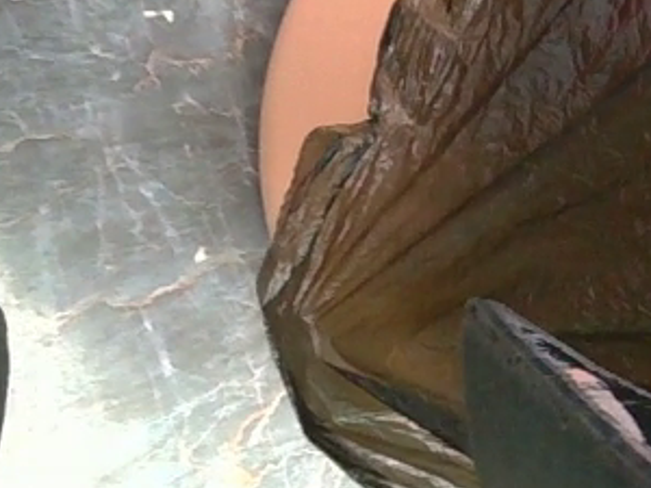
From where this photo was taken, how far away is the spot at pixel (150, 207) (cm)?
It's roughly 28.0 centimeters from the lens.

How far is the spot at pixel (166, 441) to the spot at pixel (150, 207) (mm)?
Approximately 74 millimeters.

